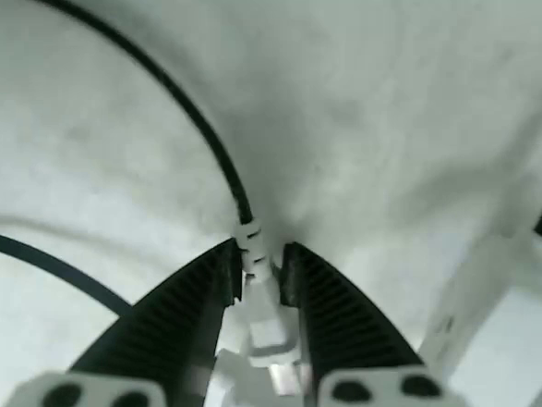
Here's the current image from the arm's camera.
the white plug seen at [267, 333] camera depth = 12.9 cm
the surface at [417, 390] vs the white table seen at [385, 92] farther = the white table seen at [385, 92]
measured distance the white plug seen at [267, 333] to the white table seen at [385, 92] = 7.7 cm
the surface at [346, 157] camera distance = 11.4 cm
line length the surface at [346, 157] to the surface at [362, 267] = 3.7 cm
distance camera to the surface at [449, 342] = 11.2 cm
